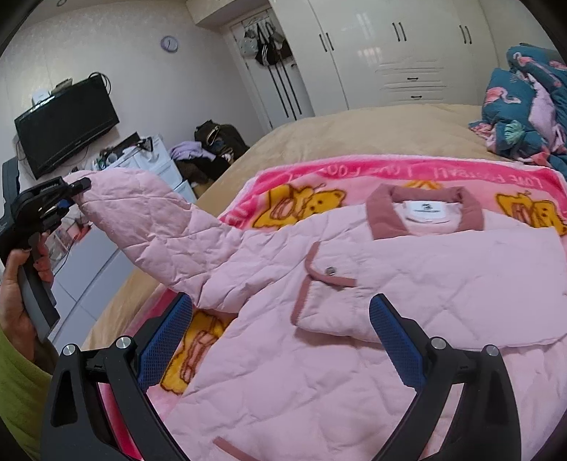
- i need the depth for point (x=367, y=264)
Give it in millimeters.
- 268 millimeters
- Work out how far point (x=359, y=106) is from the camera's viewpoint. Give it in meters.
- 2.069 meters
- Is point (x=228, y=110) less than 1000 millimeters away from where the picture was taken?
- no
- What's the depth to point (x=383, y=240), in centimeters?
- 30.0 centimeters
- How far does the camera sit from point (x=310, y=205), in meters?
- 0.529 meters
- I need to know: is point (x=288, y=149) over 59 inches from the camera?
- no
